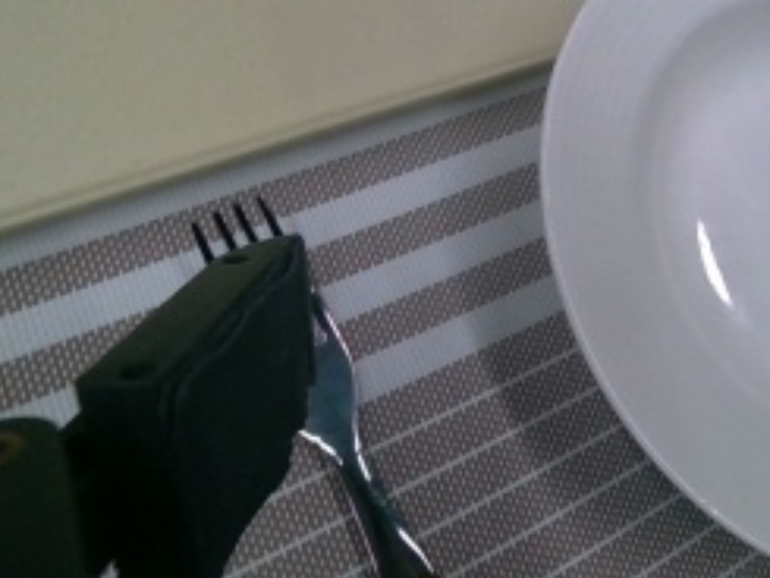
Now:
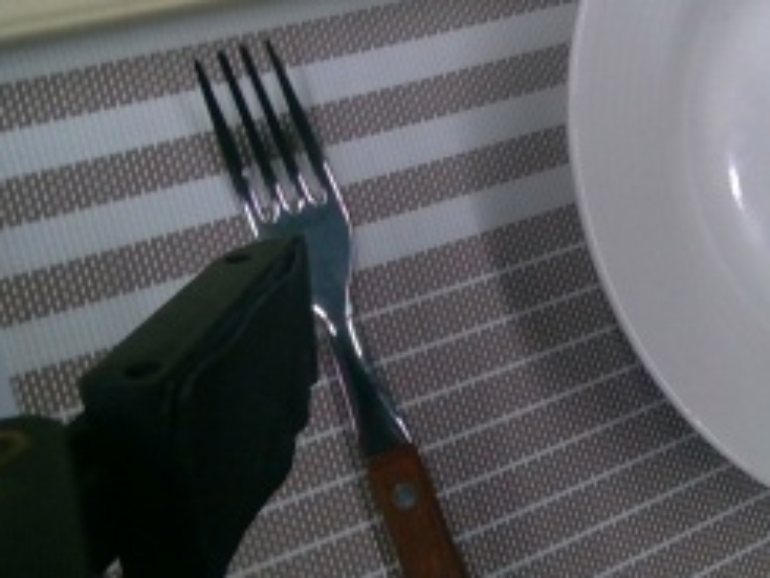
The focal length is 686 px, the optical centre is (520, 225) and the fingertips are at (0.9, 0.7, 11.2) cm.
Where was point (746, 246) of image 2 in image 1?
[732, 329]
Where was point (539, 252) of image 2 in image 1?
[536, 363]
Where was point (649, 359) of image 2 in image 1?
[651, 448]
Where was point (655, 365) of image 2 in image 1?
[659, 454]
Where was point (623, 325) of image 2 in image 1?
[622, 415]
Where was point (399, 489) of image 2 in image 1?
out of view
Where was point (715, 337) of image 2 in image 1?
[718, 422]
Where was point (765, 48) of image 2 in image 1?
[719, 142]
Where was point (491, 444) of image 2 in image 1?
[514, 564]
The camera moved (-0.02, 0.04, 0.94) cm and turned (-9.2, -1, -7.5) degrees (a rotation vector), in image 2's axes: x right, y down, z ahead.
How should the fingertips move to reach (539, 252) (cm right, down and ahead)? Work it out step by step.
Same point in image 1: (536, 363)
Lens distortion: small
With the camera's turn undone = (536, 363) rotated by (9.2, 1, 7.5) degrees = (537, 253)
Parallax in x = 537 - 539 = -2 px, too small to triangulate
Depth by eye ≈ 19.5 cm
Right of the camera = (x - centre x) * depth / focal length = (539 - 520) * 19.5 / 686 = 0.5 cm
Down from the camera = (y - centre y) * depth / focal length = (252 - 225) * 19.5 / 686 = 0.8 cm
From the fingertips = (right, down, depth) - fingertips = (0.5, 0.8, 19.5) - (0.9, 0.7, 11.2) = (-0.4, 0.1, 8.3) cm
Is that point where the fingertips would close? no
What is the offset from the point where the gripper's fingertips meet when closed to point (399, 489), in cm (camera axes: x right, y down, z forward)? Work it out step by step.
Same point in image 1: out of view, so can't triangulate
Depth by eye ≈ 17.4 cm
Right of the camera = (x - centre x) * depth / focal length = (399 - 520) * 17.4 / 686 = -3.1 cm
Down from the camera = (y - centre y) * depth / focal length = (489 - 225) * 17.4 / 686 = 6.7 cm
From the fingertips = (right, down, depth) - fingertips = (-3.1, 6.7, 17.4) - (0.9, 0.7, 11.2) = (-4.0, 6.0, 6.2) cm
Is that point where the fingertips would close? no
